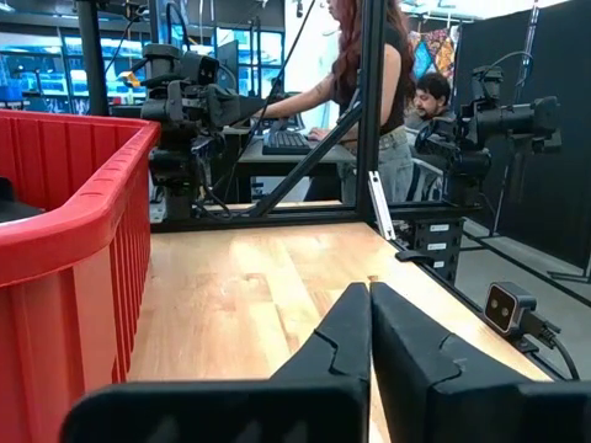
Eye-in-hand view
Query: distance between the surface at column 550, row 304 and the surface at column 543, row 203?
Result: As the crow flies, the surface at column 550, row 304 to the surface at column 543, row 203 is 36.9 in.
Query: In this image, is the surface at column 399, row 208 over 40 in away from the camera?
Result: Nope
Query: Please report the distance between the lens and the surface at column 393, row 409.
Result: From where the picture was taken, the surface at column 393, row 409 is about 3.1 in away.
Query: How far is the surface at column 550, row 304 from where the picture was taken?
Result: Measured from the camera, the surface at column 550, row 304 is 85.4 in away.
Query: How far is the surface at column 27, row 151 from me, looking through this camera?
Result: By my estimate, the surface at column 27, row 151 is 21.6 in from the camera.
